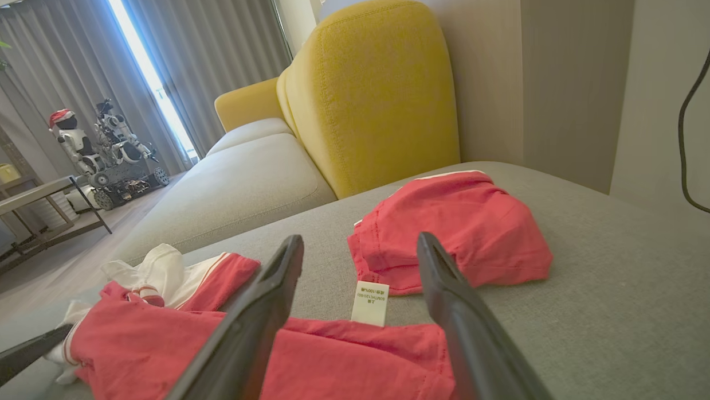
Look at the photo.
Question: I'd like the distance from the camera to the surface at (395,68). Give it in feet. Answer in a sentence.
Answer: The camera depth at the surface at (395,68) is 1.9 feet.

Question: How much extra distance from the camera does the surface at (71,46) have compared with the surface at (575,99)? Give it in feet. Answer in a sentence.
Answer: The offset in depth of the surface at (71,46) relative to the surface at (575,99) is 7.7 feet.

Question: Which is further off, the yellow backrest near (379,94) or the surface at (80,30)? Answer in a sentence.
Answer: When the yellow backrest near (379,94) and the surface at (80,30) are compared by camera distance, the farther is the surface at (80,30).

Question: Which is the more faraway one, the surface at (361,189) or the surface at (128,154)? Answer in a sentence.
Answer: Of the surface at (361,189) and the surface at (128,154), the one farther from the camera is the surface at (128,154).

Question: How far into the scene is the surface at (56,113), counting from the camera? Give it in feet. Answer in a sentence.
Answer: Measured from the camera, the surface at (56,113) is 9.2 feet away.

